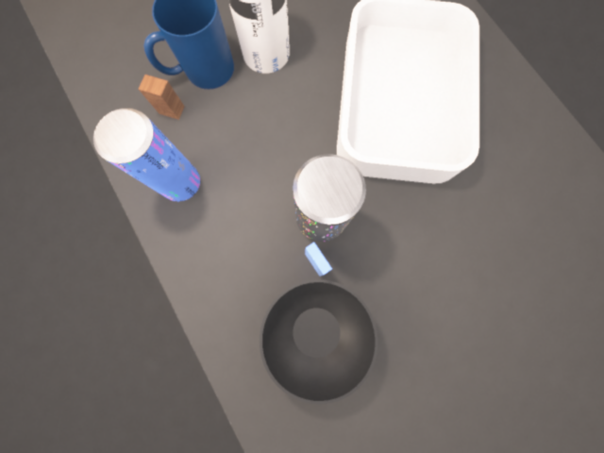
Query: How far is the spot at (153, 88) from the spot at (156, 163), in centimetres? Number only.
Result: 13.5
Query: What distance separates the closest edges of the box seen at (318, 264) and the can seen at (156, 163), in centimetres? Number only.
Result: 16.2
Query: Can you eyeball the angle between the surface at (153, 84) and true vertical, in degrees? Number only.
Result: 90
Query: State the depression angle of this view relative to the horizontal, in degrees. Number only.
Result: 79
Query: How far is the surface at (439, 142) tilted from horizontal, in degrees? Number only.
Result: 0
